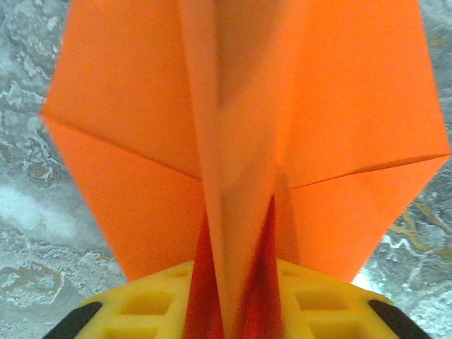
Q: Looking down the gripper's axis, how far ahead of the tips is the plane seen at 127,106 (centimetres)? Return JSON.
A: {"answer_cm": 1.3}
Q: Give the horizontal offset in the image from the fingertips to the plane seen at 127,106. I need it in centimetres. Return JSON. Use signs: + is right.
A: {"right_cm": -3.2}
